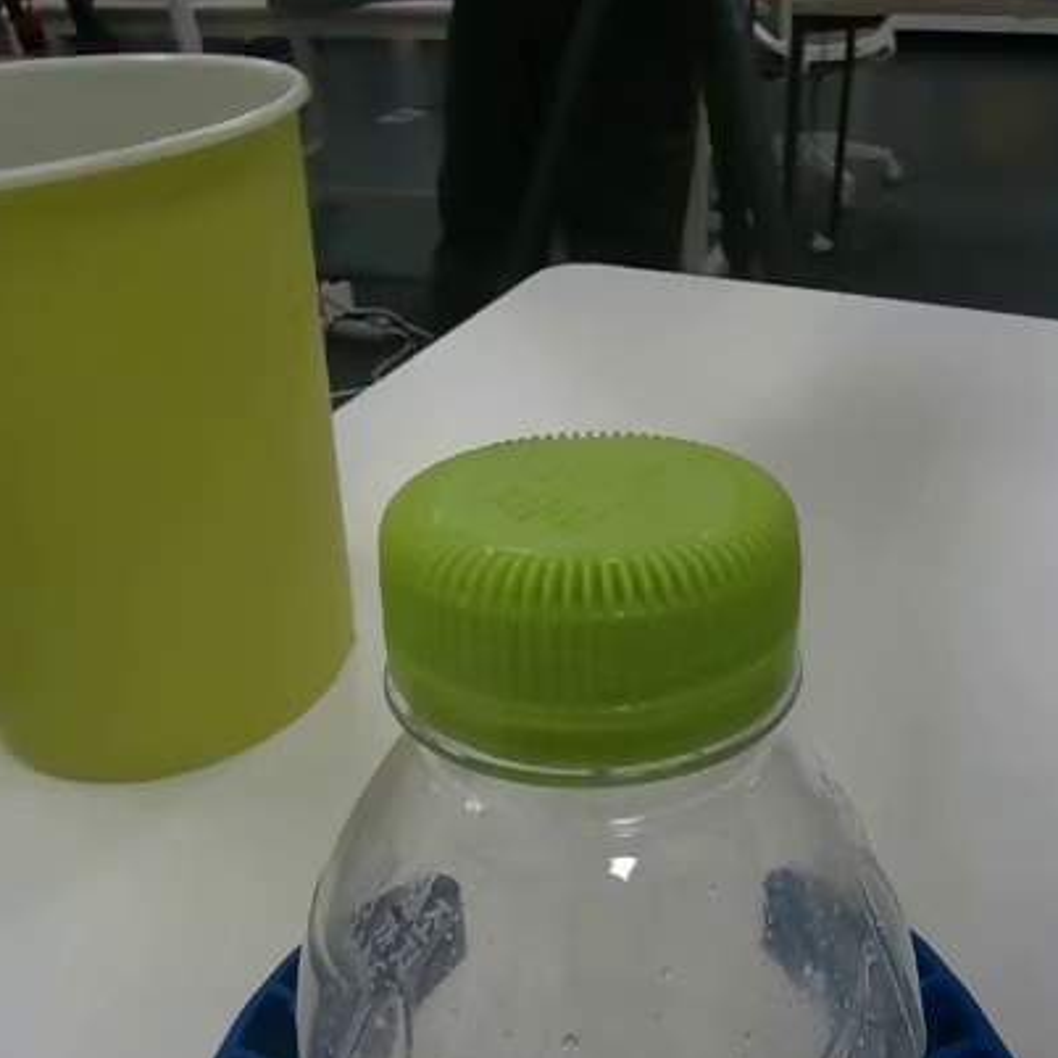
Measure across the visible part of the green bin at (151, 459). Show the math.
True size ≈ 28.6 cm
Opposite edges: (173, 56), (173, 775)
Size in pixels = 775 - 56 = 719 px
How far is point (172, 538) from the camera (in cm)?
35.1
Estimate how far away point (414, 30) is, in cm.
227.6
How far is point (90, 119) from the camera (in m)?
0.42
